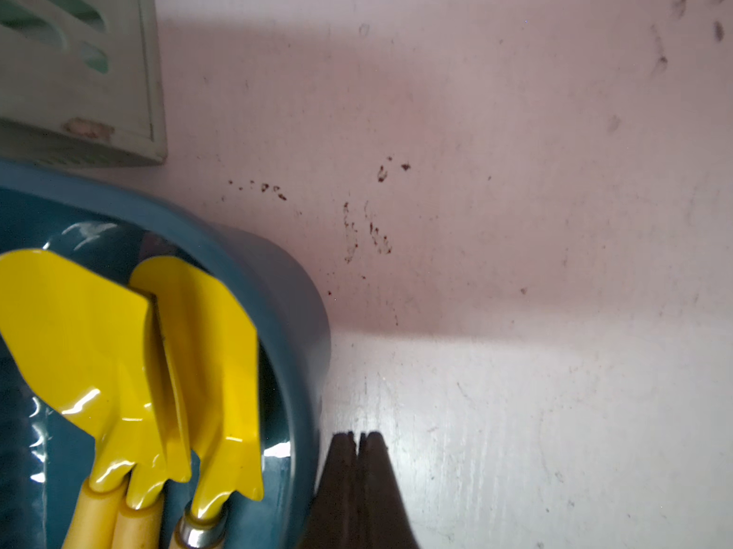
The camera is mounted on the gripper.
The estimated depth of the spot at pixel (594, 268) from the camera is 5 inches.
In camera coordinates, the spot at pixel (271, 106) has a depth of 5 inches.
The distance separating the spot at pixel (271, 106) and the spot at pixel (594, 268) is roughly 5 inches.
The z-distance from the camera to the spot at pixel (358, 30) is 4 inches.
